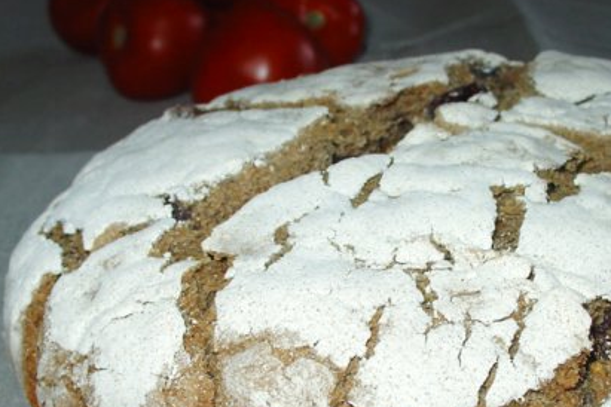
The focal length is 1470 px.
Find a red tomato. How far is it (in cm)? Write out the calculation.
Position in the image: (253, 49)
Opposite edges: (195, 69), (309, 33)
Size in pixels = √((309 − 195)² + (69 − 33)²) = 120 px
True size ≈ 5.6 cm
Distance from the camera = focal length × true size ÷ size in pixels = 1470 × 5.6 ÷ 120 = 68.6 cm
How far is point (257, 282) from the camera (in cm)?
45.3
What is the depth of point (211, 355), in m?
0.446
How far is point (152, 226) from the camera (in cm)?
48.0
